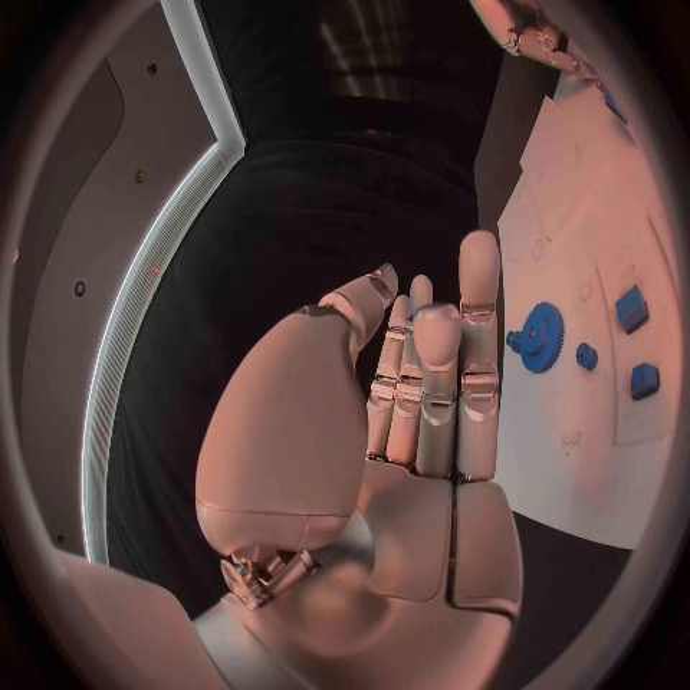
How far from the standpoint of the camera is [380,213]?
754mm

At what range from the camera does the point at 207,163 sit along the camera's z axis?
96.9 cm

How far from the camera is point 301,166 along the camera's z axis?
3.097ft

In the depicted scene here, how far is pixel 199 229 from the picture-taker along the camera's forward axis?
3.111 feet

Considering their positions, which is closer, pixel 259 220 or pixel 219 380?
pixel 219 380

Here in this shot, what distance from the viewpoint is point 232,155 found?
1.104m

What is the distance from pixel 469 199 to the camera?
0.729 metres

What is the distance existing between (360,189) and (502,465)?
3.163ft

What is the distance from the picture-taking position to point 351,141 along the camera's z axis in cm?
94.3

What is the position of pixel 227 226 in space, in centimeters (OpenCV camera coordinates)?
(-66.9, -53.5, 89.2)

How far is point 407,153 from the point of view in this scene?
858 millimetres

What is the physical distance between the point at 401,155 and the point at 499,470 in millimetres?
1179

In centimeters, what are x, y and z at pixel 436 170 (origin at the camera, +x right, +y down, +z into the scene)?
(46.1, -73.4, 80.0)

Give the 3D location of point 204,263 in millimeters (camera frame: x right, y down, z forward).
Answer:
(-757, -349, 836)

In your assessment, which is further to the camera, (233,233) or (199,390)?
(233,233)

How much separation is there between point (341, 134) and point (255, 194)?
622mm

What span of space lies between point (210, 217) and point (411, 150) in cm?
126.3

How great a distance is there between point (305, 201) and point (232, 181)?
2.470 ft

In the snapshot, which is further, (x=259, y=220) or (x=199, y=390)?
(x=259, y=220)

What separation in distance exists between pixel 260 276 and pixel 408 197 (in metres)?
0.708

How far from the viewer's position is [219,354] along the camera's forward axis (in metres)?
0.680
